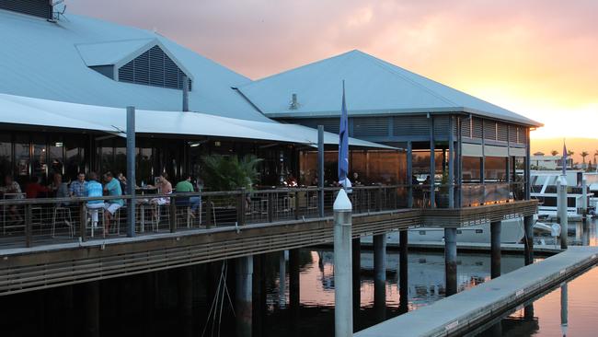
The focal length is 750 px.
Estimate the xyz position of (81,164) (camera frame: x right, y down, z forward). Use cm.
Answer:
(-601, -11, 2073)

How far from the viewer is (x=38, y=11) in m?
26.7

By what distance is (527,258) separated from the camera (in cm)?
3550

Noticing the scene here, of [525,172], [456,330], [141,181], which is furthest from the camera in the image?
[525,172]

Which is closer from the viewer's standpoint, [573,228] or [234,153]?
[234,153]

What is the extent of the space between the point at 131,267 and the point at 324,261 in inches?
988

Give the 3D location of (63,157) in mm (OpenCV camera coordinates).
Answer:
(-6341, -285, 20234)

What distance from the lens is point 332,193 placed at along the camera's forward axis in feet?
76.9

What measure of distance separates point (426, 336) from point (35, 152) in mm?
10887

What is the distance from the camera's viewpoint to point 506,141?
32062mm

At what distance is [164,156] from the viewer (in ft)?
77.3

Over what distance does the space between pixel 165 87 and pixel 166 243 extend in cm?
1322

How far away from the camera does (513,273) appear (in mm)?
27969

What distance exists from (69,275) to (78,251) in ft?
1.38

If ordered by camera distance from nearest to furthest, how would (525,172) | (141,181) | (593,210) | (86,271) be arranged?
(86,271), (141,181), (525,172), (593,210)

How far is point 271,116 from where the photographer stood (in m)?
29.6

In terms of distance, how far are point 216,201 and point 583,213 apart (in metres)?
64.5

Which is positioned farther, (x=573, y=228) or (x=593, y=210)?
(x=593, y=210)

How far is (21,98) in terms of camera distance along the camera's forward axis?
16938mm

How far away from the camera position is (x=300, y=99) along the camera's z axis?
101ft

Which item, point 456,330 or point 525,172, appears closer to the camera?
point 456,330

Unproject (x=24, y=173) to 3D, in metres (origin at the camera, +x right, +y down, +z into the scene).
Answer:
(-7.02, 0.13, 19.17)

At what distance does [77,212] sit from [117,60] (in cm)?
1010
